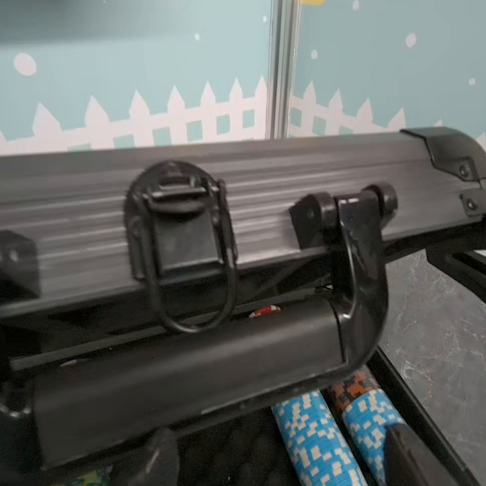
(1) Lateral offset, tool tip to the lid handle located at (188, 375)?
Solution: 2.5 cm left
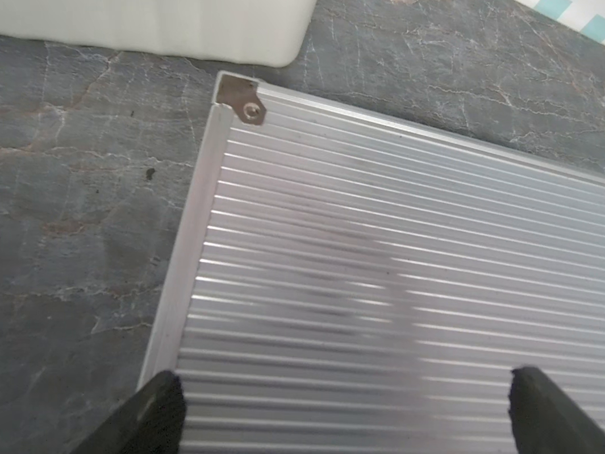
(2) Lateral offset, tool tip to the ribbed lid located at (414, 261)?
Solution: 2.7 cm right
